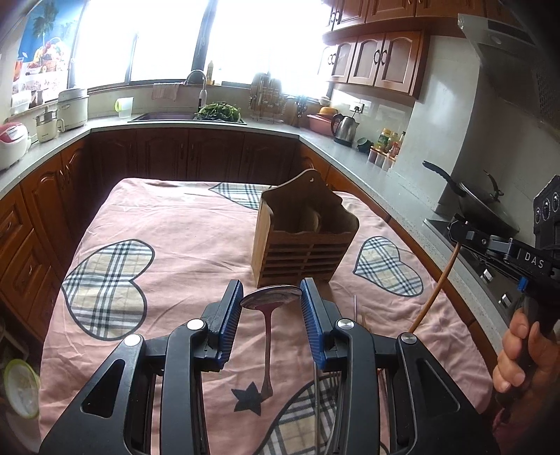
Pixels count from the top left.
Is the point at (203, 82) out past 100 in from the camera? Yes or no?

no

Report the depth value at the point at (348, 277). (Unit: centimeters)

40.7 cm

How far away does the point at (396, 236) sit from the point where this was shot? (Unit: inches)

22.4 in

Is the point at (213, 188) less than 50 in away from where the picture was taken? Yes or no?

yes

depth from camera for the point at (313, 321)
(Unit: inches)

3.4 in

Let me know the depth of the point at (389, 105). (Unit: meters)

1.172 m

